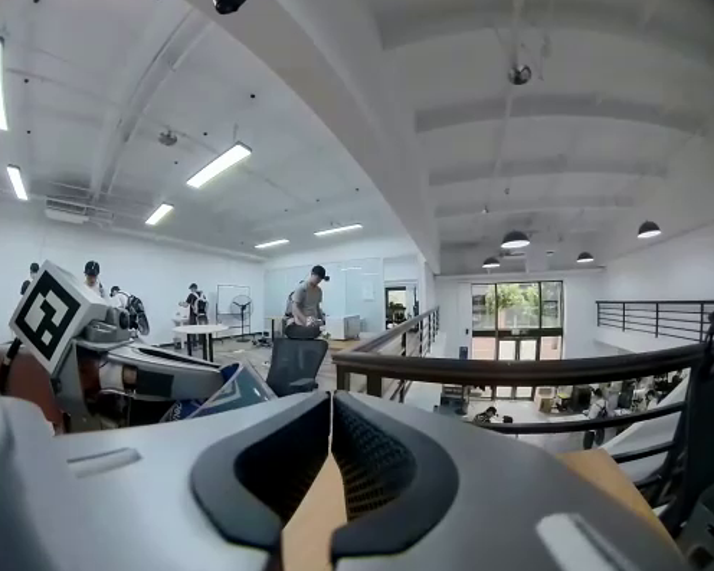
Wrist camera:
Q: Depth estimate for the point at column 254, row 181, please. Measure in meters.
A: 3.975 meters.
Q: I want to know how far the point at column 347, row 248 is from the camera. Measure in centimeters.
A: 608.7 centimeters.
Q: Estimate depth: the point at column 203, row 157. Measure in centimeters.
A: 290.4 centimeters.
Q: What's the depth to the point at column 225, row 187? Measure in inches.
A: 157.8 inches.
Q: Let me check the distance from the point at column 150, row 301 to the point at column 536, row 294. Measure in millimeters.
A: 11700 millimeters.
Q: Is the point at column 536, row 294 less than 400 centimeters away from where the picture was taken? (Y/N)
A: N.
